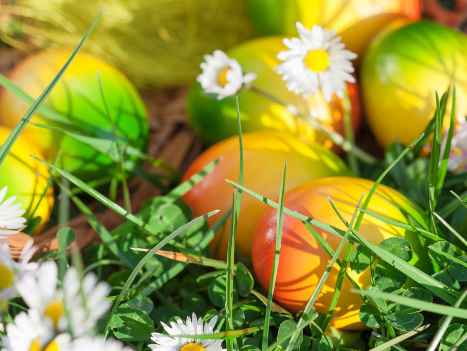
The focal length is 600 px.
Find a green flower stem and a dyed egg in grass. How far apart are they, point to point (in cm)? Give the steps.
Green flower stem: pixel (319, 128), depth ≈ 20.5 cm
Dyed egg in grass: pixel (310, 252), depth ≈ 15.8 cm
Gap in the image plane ≈ 3.9 cm
Depth gap = 20.5 - 15.8 = 4.7 cm
Distance = √(gap in the image plane² + depth gap²) = √(3.9² + 4.7²) = 6.1 cm
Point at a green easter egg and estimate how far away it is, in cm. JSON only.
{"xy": [76, 109], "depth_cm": 21.2}
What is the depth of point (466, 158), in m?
0.196
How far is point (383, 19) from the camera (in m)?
0.237
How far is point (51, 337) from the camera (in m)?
0.114
